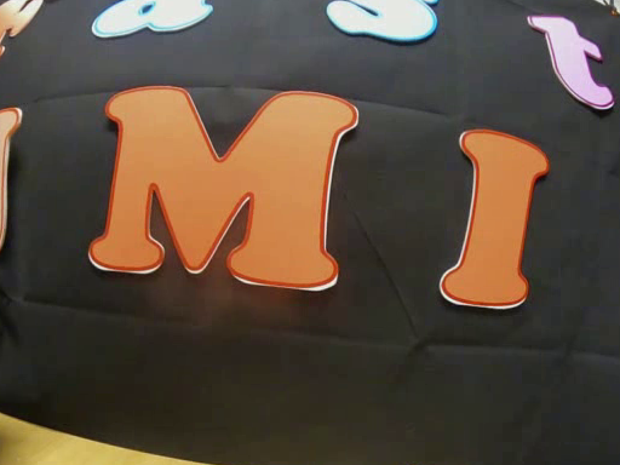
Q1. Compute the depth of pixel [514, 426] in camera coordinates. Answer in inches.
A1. 21.0 in

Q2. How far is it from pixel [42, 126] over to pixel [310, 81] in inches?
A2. 17.3 in

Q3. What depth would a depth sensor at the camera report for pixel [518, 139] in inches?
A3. 21.0 in

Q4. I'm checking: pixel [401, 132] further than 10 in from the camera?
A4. yes

